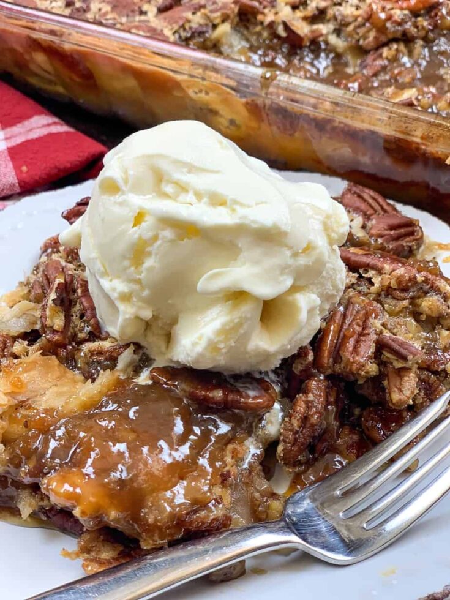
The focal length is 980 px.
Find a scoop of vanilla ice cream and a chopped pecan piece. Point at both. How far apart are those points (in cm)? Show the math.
Scoop of vanilla ice cream: pixel (207, 250), depth ≈ 21.5 cm
Chopped pecan piece: pixel (217, 389), depth ≈ 22.2 cm
Gap across the image ≈ 3.1 cm
Depth gap = 22.2 - 21.5 = 0.7 cm
Total distance = sqrt(gap across the image^2 + depth gap^2) = sqrt(3.1^2 + 0.7^2) = 3.2 cm
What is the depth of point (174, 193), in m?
0.214
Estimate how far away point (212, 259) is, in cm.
21.6
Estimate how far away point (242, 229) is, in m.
0.211
